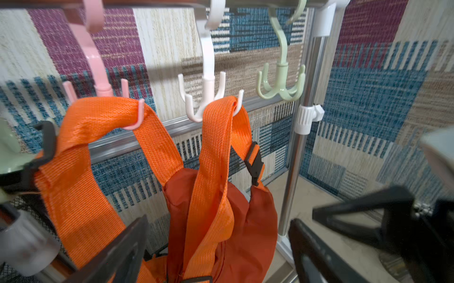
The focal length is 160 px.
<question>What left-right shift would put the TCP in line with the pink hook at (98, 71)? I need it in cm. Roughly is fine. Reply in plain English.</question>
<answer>The lateral shift required before the jaws line up with the pink hook at (98, 71) is 10 cm left.</answer>
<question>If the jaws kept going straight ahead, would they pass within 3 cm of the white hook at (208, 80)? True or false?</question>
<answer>false</answer>
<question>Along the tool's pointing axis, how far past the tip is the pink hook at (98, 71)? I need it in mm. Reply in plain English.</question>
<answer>The gripper's remaining advance to be level with the pink hook at (98, 71) is 74 mm.</answer>
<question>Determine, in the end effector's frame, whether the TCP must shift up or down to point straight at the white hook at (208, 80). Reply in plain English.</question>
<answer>In the gripper frame, the vertical direction toward the white hook at (208, 80) is up.</answer>
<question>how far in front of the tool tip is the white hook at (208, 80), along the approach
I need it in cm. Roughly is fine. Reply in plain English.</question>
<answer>To be level with the white hook at (208, 80), the gripper must still advance 12 cm.</answer>
